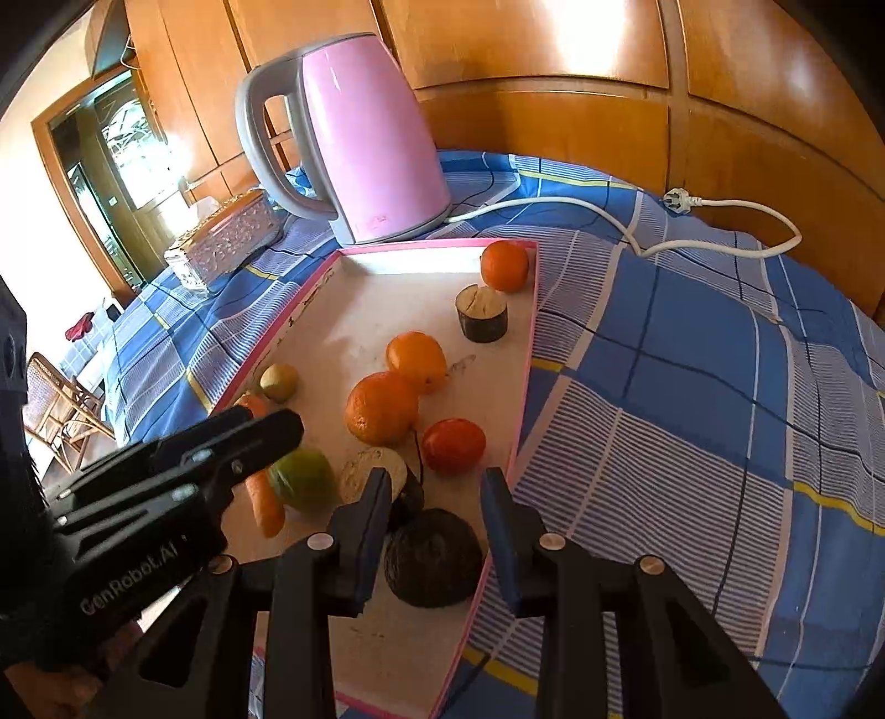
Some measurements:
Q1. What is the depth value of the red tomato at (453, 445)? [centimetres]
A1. 15.4 cm

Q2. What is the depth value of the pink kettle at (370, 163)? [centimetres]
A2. 26.7 cm

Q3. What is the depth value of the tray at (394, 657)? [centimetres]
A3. 11.2 cm

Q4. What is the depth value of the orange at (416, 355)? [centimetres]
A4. 18.5 cm

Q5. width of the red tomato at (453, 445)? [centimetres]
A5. 3.0 cm

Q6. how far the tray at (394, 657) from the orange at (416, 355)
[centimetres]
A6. 15.3 cm

